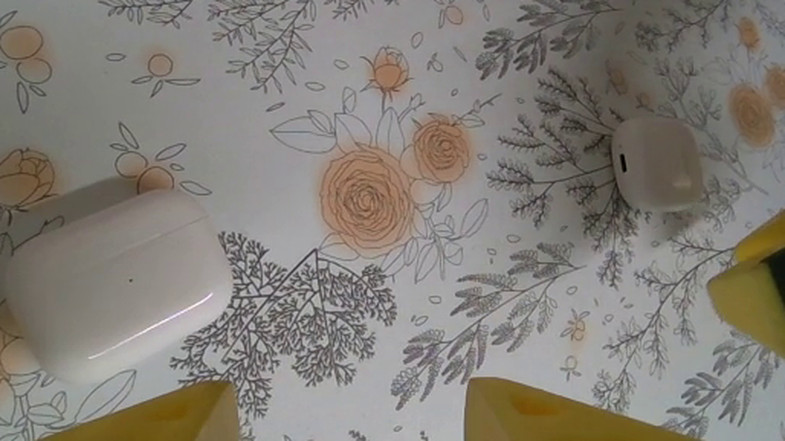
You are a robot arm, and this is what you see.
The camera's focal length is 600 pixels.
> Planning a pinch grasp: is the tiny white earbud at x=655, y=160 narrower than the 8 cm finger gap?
Yes
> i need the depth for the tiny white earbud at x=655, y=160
27.3 cm
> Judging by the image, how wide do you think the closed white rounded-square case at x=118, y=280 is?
5.9 cm
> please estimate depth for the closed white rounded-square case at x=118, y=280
16.5 cm
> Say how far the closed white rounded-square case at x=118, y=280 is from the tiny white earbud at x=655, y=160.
23.7 cm
